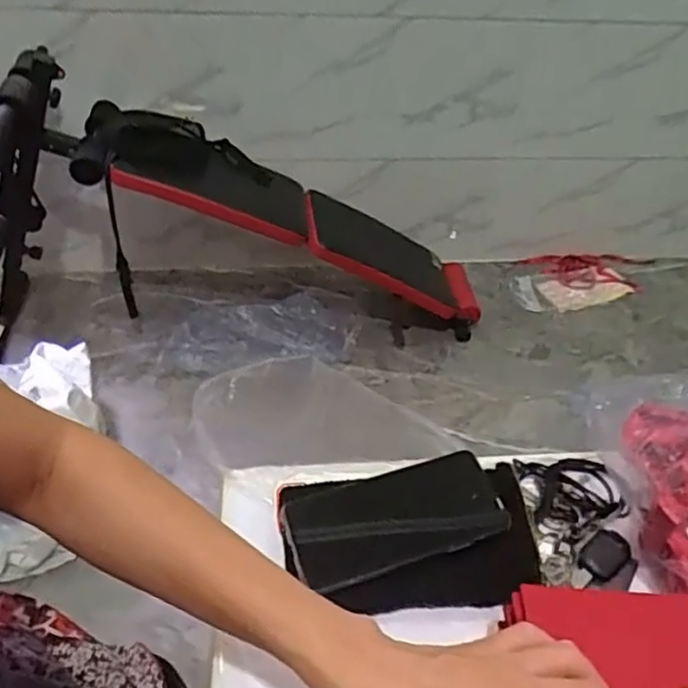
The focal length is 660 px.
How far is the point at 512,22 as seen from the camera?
4.543 feet

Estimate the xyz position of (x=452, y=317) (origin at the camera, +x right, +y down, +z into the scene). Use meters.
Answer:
(0.302, -0.073, 1.825)

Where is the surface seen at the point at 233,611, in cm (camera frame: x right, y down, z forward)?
(-6.0, 14.4, 35.6)

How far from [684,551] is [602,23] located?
49.00 inches

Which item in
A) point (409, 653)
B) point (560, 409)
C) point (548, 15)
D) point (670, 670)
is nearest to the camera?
point (409, 653)

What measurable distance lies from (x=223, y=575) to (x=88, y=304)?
1762 millimetres

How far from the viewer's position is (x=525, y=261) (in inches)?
84.60

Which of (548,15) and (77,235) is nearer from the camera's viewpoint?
(548,15)

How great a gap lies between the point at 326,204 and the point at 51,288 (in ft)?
2.899

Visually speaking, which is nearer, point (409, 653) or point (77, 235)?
point (409, 653)

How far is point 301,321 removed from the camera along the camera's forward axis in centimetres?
191.9

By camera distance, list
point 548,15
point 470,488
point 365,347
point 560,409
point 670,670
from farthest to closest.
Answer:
point 365,347 > point 560,409 > point 548,15 > point 470,488 > point 670,670

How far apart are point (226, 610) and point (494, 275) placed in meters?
1.858

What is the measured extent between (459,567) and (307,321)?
1458 mm

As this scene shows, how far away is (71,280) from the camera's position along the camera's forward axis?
200.2 cm

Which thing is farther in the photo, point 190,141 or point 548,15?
point 190,141

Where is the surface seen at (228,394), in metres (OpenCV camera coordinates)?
(-0.127, 0.055, 0.720)

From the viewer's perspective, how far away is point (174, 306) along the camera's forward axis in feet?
6.297

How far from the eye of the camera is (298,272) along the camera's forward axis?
2001 millimetres

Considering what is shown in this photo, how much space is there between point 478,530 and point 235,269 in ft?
5.333

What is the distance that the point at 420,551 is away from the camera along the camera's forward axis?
496 millimetres

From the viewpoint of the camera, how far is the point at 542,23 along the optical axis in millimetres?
1355

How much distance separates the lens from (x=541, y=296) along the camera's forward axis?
200.3 cm
